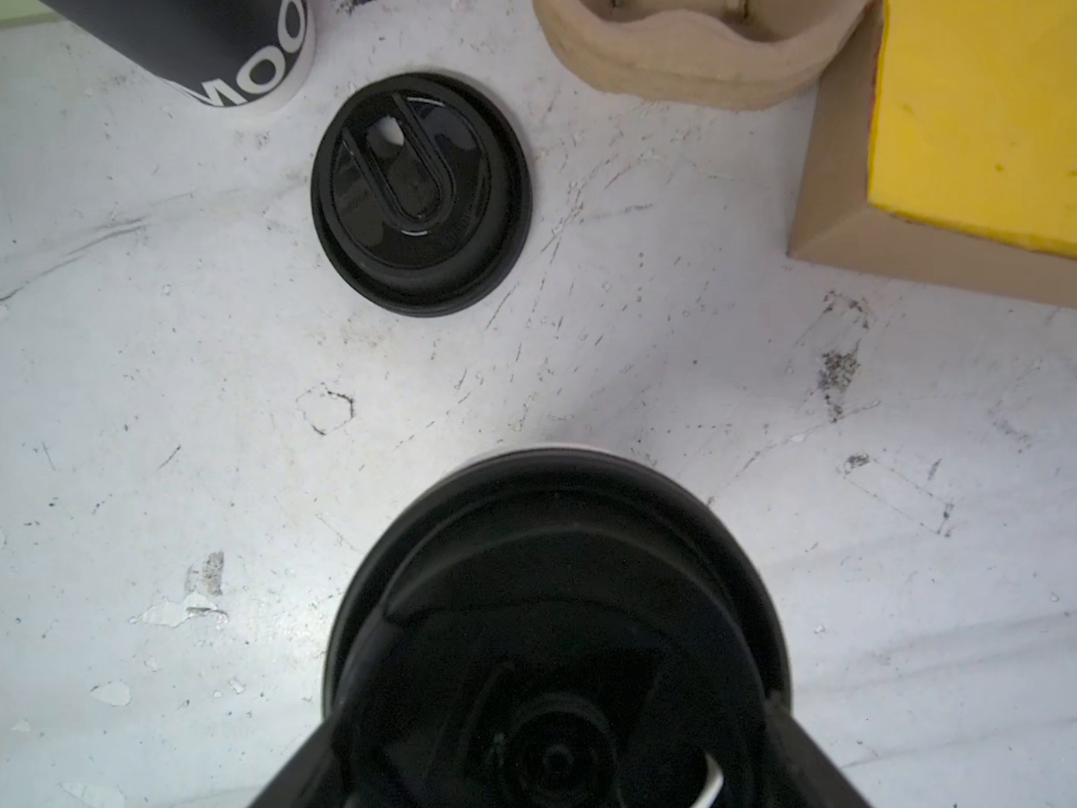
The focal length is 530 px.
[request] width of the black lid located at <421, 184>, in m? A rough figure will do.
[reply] 0.08 m.
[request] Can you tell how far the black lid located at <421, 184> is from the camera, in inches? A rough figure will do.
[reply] 8 in.
